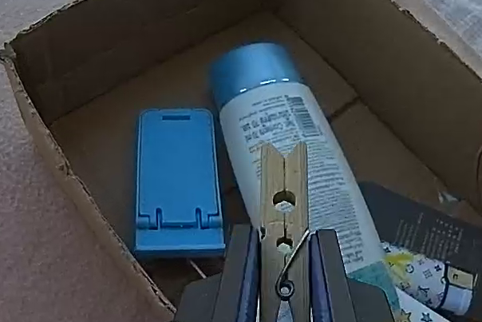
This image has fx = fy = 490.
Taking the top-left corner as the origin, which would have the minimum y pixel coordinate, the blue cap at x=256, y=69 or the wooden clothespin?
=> the blue cap
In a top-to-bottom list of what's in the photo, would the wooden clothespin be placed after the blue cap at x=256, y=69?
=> yes
